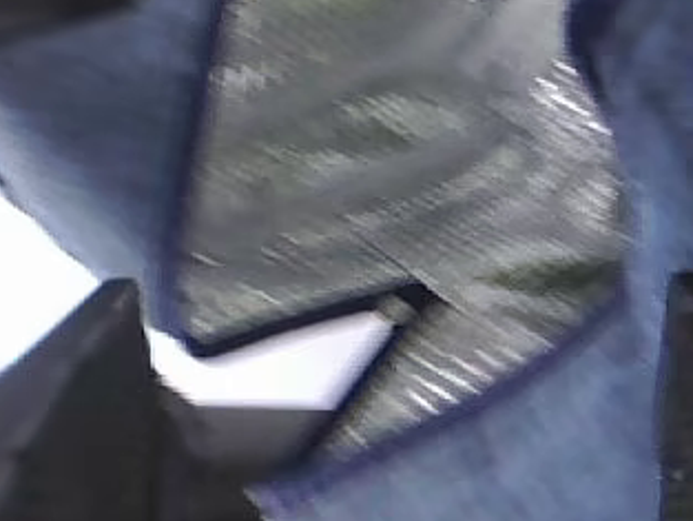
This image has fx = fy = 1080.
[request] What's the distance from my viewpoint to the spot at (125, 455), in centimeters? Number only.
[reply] 11.2
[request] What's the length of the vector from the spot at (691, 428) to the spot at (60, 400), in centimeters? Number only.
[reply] 5.8
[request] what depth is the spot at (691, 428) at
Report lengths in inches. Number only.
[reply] 4.2
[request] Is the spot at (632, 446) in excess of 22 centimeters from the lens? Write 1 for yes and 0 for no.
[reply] 0
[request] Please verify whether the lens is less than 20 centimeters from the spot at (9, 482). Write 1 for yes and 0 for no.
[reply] 1
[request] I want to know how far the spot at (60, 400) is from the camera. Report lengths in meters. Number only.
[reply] 0.094
